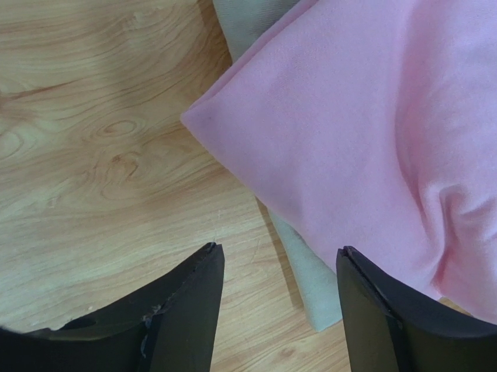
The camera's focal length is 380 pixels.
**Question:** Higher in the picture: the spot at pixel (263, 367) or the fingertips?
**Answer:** the fingertips

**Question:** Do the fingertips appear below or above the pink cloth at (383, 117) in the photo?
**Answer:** below

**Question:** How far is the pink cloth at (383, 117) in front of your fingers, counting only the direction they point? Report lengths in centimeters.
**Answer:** ~6.0 centimeters

